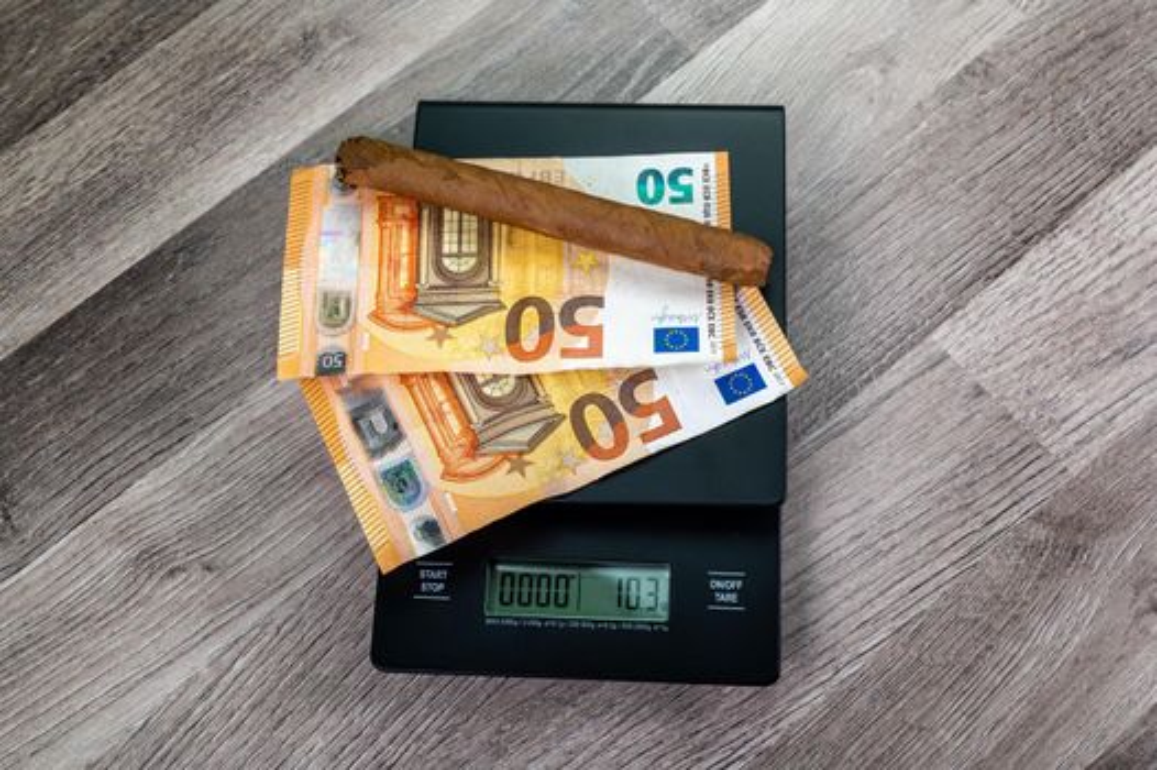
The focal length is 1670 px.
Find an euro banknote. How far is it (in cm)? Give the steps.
Position in the image: (522, 432)
Endpoints: (342, 476), (799, 366)
Apparent size = √((799 - 342)² + (476 - 366)²) = 470 px
Real size ≈ 14.6 cm
Depth = focal length · real size / apparent size = 1670 · 14.6 / 470 = 51.9 cm
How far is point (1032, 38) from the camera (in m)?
0.583
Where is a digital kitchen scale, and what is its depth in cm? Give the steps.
Position in the image: (641, 520)
Endpoints: (592, 674), (663, 106)
Apparent size = √((663 - 592)² + (674 - 106)²) = 572 px
Real size ≈ 17.9 cm
Depth = focal length · real size / apparent size = 1670 · 17.9 / 572 = 52.3 cm
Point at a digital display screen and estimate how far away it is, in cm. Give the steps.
Position in the image: (579, 590)
Endpoints: (487, 588), (669, 592)
Apparent size = √((669 - 487)² + (592 - 588)²) = 182 px
Real size ≈ 5.7 cm
Depth = focal length · real size / apparent size = 1670 · 5.7 / 182 = 52.3 cm
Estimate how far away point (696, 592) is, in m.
0.519
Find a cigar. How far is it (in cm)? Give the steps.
Position in the image: (553, 212)
Endpoints: (337, 155), (768, 265)
Apparent size = √((768 - 337)² + (265 - 155)²) = 445 px
Real size ≈ 13.6 cm
Depth = focal length · real size / apparent size = 1670 · 13.6 / 445 = 51.0 cm
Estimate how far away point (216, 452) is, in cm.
57.2
